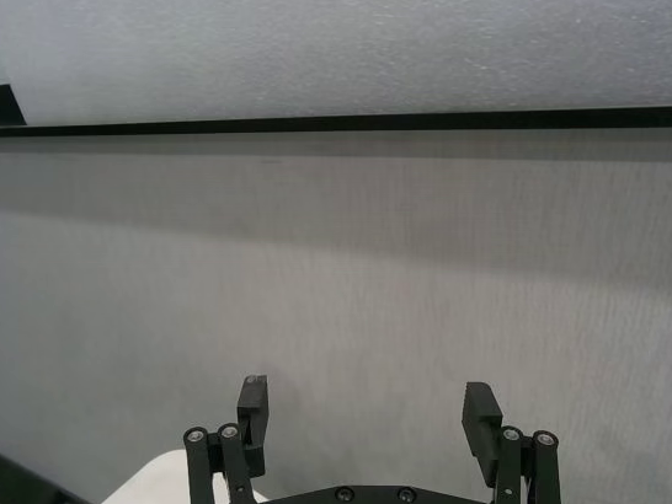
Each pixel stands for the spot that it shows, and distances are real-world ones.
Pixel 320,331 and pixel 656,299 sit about 31.9 cm from each other.
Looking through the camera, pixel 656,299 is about 31.4 cm away.
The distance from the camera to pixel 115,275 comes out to 75.1 cm.
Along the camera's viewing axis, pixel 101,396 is 99.0 cm out.
